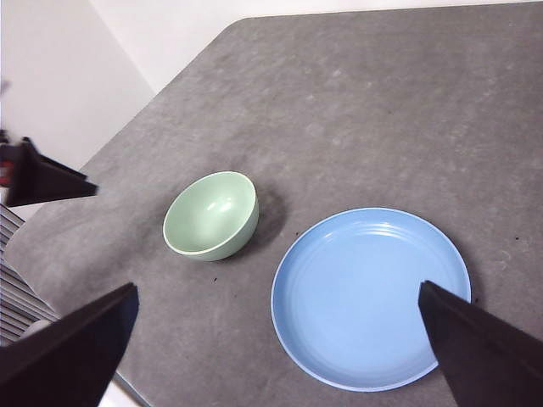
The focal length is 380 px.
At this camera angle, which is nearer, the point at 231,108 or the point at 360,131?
the point at 360,131

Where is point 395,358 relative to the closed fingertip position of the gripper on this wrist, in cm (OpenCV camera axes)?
(10.8, 11.5, 23.3)

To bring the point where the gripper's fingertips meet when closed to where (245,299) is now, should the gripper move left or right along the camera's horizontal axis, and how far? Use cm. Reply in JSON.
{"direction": "left", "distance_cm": 4.0}

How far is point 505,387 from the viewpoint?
0.271ft

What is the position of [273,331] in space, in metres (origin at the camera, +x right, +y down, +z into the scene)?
(-0.005, 0.142, 0.421)

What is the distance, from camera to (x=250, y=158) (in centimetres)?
62.5

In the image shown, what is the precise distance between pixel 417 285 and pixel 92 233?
523 millimetres

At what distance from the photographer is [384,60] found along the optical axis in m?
0.66

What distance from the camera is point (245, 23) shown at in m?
0.97

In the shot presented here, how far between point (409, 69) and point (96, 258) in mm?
582

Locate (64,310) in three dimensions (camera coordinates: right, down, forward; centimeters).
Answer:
(-30.7, 15.7, 55.4)

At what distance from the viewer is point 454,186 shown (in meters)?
0.45

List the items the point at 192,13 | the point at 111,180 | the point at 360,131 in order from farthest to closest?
the point at 192,13 > the point at 111,180 > the point at 360,131

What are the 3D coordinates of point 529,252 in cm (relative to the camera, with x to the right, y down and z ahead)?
(24.7, 4.9, 37.7)

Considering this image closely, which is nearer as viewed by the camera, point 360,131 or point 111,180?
point 360,131

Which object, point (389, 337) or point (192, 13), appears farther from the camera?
point (192, 13)

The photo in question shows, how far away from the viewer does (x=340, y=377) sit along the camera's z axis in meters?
0.36

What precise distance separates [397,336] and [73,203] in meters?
0.63

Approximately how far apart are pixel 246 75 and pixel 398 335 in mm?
614

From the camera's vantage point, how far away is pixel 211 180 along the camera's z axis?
1.855 ft

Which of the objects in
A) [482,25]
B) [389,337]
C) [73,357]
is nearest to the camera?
[73,357]

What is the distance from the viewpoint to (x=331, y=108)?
63.1cm

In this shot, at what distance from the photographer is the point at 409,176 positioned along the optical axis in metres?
0.49

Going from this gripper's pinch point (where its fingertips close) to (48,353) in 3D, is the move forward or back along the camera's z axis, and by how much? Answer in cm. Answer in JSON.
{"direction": "back", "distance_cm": 4.1}

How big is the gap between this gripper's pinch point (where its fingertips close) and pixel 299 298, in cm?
31.5

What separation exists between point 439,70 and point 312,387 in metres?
0.49

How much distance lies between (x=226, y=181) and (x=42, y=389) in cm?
48.1
